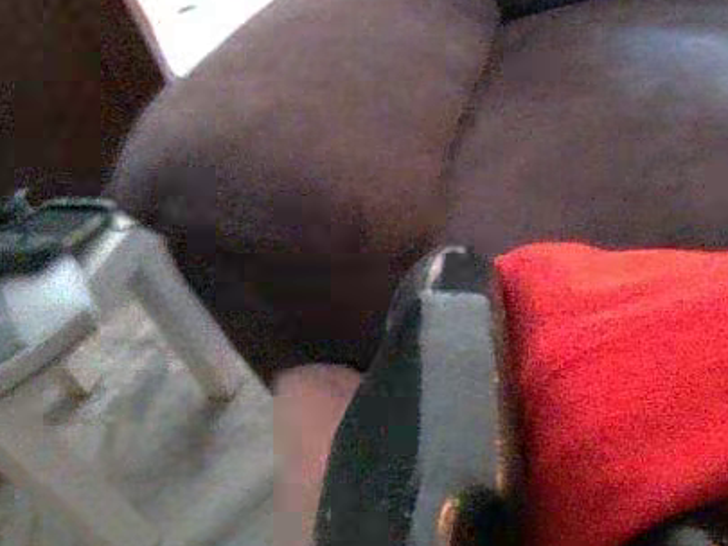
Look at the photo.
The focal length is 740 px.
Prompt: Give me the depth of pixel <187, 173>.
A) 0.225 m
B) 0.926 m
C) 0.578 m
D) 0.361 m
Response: C

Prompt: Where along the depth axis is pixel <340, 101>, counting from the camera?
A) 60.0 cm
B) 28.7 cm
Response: A

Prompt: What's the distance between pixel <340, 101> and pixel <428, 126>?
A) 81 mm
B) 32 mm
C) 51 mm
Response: A

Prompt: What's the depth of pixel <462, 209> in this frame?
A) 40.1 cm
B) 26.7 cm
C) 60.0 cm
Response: C

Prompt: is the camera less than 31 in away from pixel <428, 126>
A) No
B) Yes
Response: B

